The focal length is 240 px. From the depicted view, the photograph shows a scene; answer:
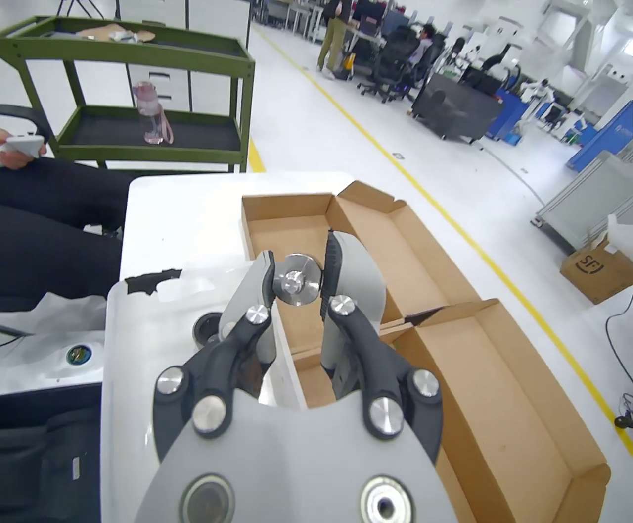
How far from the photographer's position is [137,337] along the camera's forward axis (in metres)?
0.340

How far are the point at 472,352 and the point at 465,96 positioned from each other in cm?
314.3

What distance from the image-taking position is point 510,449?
30.0 cm

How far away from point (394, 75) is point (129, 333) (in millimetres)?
4065

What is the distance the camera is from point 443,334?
39.3 cm

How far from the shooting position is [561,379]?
1.097 metres

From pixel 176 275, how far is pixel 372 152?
7.274 feet

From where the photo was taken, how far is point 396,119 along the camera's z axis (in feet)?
9.651

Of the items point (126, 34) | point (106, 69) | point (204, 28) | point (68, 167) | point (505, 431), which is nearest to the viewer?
point (505, 431)

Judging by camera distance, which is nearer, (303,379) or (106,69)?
(303,379)

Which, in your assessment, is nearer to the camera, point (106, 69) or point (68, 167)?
point (68, 167)

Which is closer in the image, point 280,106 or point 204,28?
point 204,28

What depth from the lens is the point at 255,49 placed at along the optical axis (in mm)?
3554

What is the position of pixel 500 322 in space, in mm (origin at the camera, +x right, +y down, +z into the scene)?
(378, 143, 452)

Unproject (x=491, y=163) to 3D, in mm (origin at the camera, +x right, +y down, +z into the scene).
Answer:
(2177, -1041, 2730)

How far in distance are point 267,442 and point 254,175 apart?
642 mm

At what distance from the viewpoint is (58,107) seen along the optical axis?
151.3cm

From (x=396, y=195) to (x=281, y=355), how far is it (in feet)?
5.726

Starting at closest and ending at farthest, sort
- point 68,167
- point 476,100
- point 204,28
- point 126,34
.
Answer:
point 68,167, point 126,34, point 204,28, point 476,100

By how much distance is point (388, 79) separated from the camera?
3.221 metres

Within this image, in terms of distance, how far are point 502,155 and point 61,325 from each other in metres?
4.266

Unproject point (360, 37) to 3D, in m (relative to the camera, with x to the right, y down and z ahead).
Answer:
(0.754, -3.204, 3.407)

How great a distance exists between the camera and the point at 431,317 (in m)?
0.371
